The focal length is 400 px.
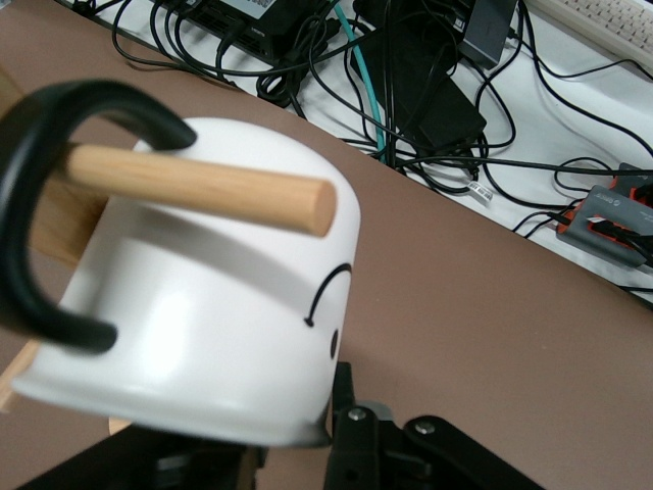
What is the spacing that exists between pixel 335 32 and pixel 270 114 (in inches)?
6.53

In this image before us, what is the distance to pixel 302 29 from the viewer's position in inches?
19.52

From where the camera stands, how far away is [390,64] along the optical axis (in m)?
0.46

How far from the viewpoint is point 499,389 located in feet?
1.28

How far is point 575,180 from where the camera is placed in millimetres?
497

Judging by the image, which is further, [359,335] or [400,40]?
[400,40]

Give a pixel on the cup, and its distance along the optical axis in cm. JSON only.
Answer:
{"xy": [223, 306], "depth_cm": 9.9}

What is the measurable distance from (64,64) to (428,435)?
0.56 m

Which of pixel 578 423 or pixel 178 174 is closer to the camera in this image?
pixel 178 174

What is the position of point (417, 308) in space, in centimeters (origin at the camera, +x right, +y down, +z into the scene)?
(9.1, 6.1, 40.8)

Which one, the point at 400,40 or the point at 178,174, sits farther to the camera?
the point at 400,40

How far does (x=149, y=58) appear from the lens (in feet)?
1.58

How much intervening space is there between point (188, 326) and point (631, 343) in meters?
0.49

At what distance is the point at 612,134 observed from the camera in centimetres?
53.4

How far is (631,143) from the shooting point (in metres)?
0.53

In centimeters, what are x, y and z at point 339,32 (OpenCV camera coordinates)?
(1.3, -30.2, 54.7)

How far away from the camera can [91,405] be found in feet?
0.28

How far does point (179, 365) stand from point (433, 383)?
33.8 cm
